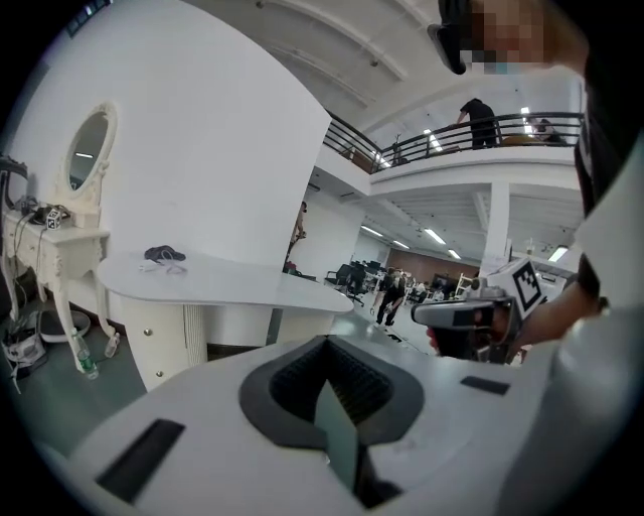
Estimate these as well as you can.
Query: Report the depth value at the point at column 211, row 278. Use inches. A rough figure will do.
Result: 22
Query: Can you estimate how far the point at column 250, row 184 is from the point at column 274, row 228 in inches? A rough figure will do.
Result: 13
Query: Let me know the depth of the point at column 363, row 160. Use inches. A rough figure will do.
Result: 118
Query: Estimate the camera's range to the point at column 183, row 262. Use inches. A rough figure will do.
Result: 23
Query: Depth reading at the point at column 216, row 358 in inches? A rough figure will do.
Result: 35
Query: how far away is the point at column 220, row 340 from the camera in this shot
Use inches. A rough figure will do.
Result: 37
